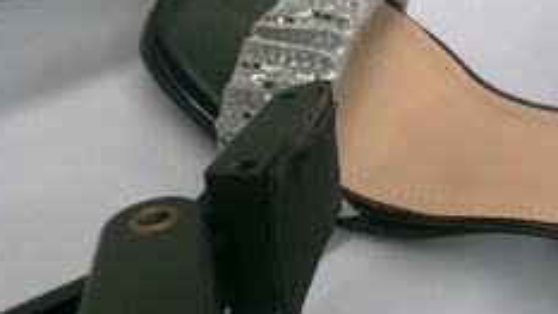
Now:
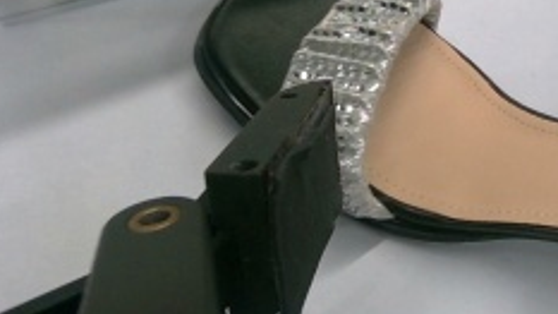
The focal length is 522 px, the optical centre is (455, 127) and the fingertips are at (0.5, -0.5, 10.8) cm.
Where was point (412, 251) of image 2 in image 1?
[381, 248]
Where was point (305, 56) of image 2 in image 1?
[255, 44]
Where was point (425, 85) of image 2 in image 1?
[393, 72]
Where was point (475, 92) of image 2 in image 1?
[448, 78]
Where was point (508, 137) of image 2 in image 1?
[484, 126]
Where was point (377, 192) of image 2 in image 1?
[341, 188]
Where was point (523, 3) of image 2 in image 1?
out of view
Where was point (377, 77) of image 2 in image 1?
[332, 66]
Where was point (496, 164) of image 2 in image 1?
[469, 154]
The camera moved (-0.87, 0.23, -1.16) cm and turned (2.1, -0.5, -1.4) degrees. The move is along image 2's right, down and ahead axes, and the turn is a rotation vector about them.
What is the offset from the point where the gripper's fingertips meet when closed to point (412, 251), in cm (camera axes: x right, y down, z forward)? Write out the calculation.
Same point in image 1: (381, 248)
Lens distortion: small
Corrected for the turn = (381, 248) rotated by (-2.1, 0.5, 1.4) degrees = (382, 266)
Disparity in x = 382 - 412 = -30 px
Pixels from centre = 382 - 455 = -73 px
Depth = (focal length * move right - pixels from centre * move ahead) / disparity = (522 * (-0.87) - (-73) * (-1.16)) / (-30) = (-454.14 - 84.68) / (-30) = -538.82 / (-30) = 18.0 cm
Right of the camera = (x - centre x) * depth / focal length = (412 - 455) * 18.0 / 522 = -1.5 cm
Down from the camera = (y - centre y) * depth / focal length = (251 - 127) * 18.0 / 522 = 4.3 cm
Offset = (right, down, depth) - fingertips = (-1.5, 4.3, 18.0) - (0.5, -0.5, 10.8) = (-2.0, 4.8, 7.2) cm
Between the fingers? no
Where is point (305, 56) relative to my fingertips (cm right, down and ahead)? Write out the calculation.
Same point in image 1: (255, 44)
Lens distortion: small
Corrected for the turn = (255, 44) rotated by (-2.1, 0.5, 1.4) degrees = (263, 59)
Disparity in x = 263 - 305 = -42 px
Pixels from centre = 263 - 455 = -192 px
Depth = (focal length * move right - pixels from centre * move ahead) / disparity = (522 * (-0.87) - (-192) * (-1.16)) / (-42) = (-454.14 - 222.72) / (-42) = -676.86 / (-42) = 16.1 cm
Right of the camera = (x - centre x) * depth / focal length = (305 - 455) * 16.1 / 522 = -4.6 cm
Down from the camera = (y - centre y) * depth / focal length = (56 - 127) * 16.1 / 522 = -2.2 cm
Offset = (right, down, depth) - fingertips = (-4.6, -2.2, 16.1) - (0.5, -0.5, 10.8) = (-5.1, -1.7, 5.3) cm
Between the fingers? no
